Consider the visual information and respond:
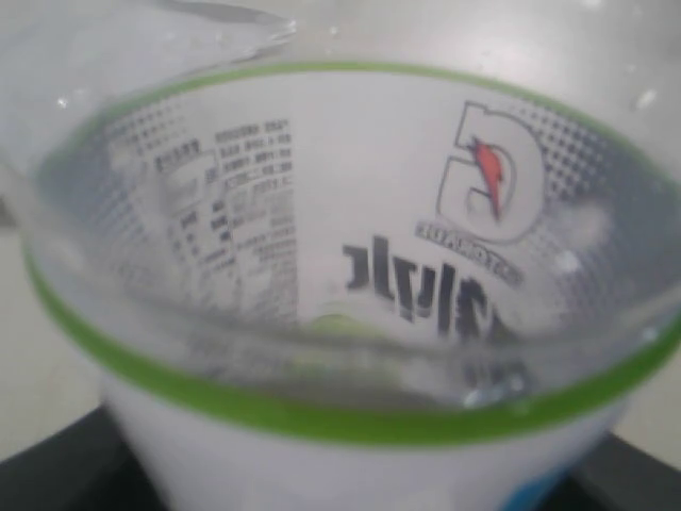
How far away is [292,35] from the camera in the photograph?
38.3 cm

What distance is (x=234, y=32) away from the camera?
0.382m

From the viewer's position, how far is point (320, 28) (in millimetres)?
392

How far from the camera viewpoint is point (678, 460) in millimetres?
177

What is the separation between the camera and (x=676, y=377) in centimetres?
19.9

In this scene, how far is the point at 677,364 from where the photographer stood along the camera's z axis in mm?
203

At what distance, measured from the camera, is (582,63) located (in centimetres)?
37.4

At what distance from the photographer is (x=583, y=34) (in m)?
0.403
